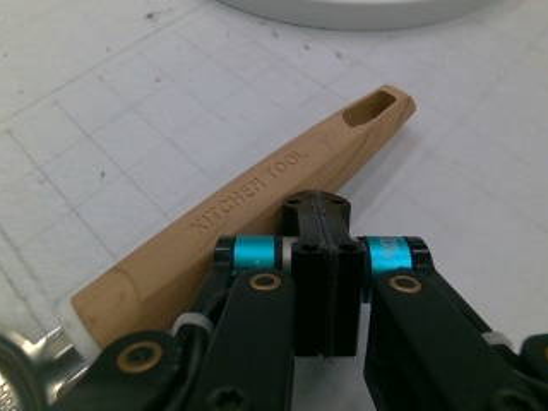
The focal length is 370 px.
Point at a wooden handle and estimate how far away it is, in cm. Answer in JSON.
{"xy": [257, 196], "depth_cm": 9.2}
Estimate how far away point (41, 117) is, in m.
0.140
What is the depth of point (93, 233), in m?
0.115
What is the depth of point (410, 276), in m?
0.071
